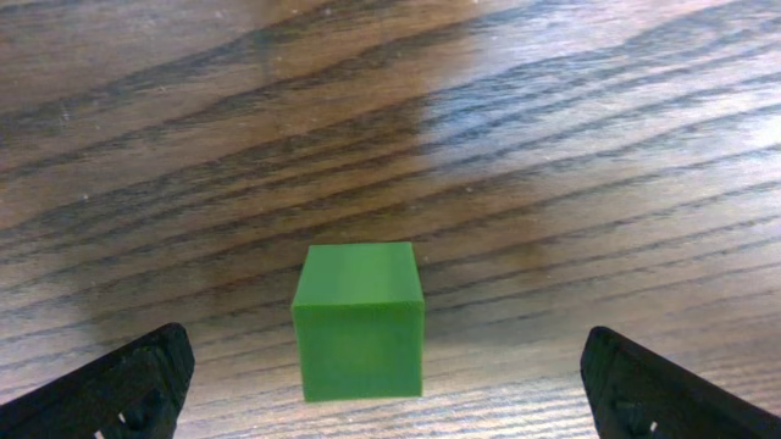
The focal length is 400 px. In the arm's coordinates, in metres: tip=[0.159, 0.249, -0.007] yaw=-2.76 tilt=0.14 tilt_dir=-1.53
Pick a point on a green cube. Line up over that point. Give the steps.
Green cube: at (359, 320)
Spot straight below the gripper: (390, 346)
Offset right in the image ≈ -0.007 m
Offset up in the image ≈ 0.017 m
Image right, in the arm's axes = (cos(yaw), sin(yaw)) = (cos(-2.76), sin(-2.76)) = (-0.928, -0.372)
Image up, in the arm's axes = (-sin(yaw), cos(yaw)) = (0.372, -0.928)
Move = offset right · image right + offset up · image up = -0.007 · (-0.928, -0.372) + 0.017 · (0.372, -0.928) = (0.013, -0.013) m
Target = tip + move = (0.159, 0.249) + (0.013, -0.013) = (0.172, 0.236) m
Length of the move = √(0.013² + (-0.013)²) = 0.018 m
Lined up already (within 0.02 m)? 0.018 < 0.02, so yes
